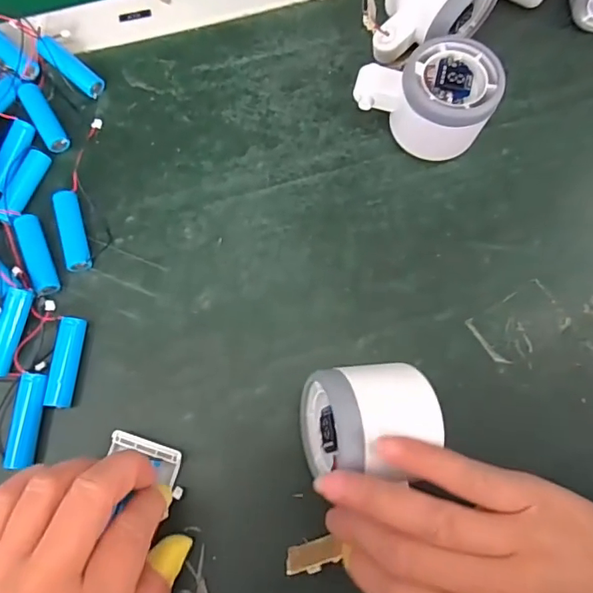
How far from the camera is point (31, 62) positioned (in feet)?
1.082

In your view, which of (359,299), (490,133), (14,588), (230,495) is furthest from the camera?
(490,133)

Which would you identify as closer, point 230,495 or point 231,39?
point 230,495

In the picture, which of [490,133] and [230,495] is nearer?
[230,495]

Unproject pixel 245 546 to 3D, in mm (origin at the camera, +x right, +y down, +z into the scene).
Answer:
(-27, 134, 277)

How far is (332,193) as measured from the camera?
0.331 m

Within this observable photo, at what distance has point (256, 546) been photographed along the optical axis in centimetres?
27.8

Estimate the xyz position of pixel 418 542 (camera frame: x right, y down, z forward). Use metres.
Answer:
(0.047, 0.096, 0.205)

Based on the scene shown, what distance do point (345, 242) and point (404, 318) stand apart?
6.0 centimetres

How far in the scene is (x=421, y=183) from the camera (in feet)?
1.107

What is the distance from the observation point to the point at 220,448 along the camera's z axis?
28.9 centimetres

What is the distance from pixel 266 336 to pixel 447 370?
0.108 m

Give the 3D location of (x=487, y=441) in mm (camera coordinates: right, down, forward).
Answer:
(107, 81, 293)

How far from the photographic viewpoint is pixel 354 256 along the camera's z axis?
0.320m

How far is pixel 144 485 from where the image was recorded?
0.246m

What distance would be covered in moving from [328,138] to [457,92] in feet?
0.284

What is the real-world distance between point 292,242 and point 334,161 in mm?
65

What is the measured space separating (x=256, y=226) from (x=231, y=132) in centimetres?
7.1

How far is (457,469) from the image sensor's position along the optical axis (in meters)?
0.212

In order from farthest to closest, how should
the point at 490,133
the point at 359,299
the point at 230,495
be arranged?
the point at 490,133, the point at 359,299, the point at 230,495

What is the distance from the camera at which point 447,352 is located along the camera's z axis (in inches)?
12.07

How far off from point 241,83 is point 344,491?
10.80 inches

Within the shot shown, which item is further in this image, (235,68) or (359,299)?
(235,68)
